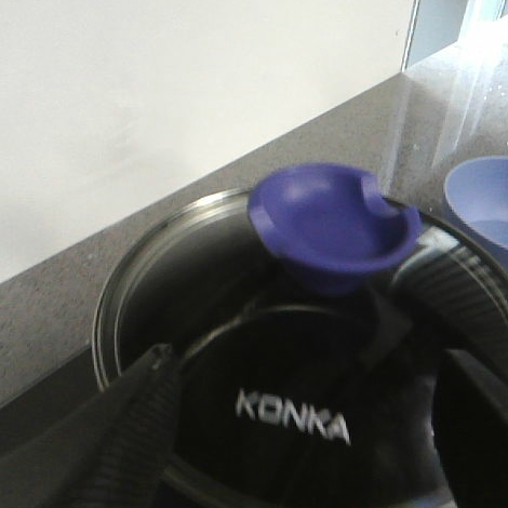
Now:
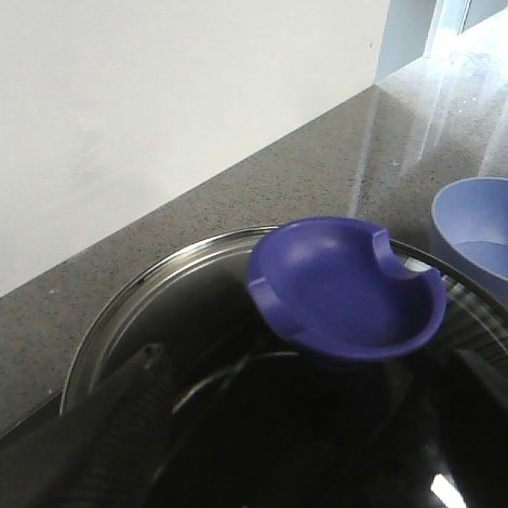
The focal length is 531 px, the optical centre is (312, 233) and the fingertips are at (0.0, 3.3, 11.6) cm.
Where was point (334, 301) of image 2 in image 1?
[325, 232]
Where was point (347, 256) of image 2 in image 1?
[339, 198]
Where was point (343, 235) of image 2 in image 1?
[336, 179]
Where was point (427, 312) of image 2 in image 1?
[404, 240]
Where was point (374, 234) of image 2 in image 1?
[363, 178]
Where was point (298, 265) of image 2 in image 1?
[295, 201]
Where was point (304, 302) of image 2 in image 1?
[298, 231]
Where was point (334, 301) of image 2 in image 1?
[325, 232]
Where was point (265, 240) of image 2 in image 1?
[266, 180]
